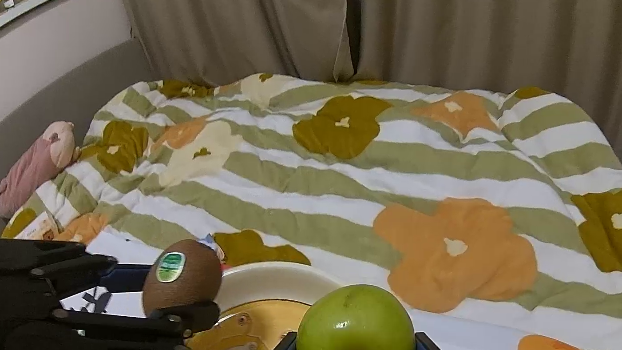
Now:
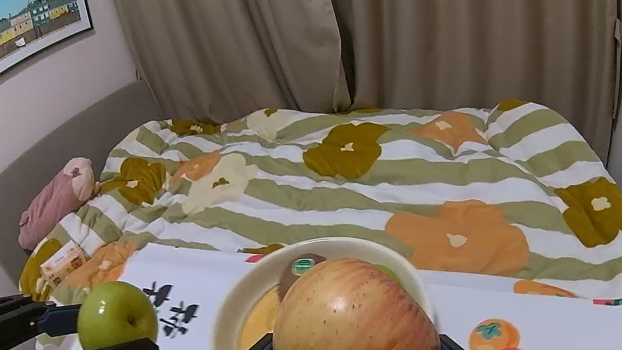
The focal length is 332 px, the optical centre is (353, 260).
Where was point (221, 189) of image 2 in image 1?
[201, 161]
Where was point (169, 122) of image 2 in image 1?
[160, 83]
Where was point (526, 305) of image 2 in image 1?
out of view
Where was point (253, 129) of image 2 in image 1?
[246, 94]
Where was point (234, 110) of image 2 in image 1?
[228, 73]
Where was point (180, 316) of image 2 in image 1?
hidden
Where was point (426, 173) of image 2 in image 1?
[427, 162]
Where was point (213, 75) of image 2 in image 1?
[209, 35]
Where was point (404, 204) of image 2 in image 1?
[398, 195]
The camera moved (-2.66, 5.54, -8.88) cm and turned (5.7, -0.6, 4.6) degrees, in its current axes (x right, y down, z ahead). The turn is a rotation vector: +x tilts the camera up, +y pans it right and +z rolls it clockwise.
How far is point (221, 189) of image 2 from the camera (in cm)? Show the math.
Match in image 1: (201, 161)
Lens distortion: too large to triangulate
Depth by eye ≈ 88.7 cm
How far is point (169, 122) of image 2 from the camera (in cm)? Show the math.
Match in image 1: (160, 83)
Lens distortion: too large to triangulate
Depth by eye ≈ 125.7 cm
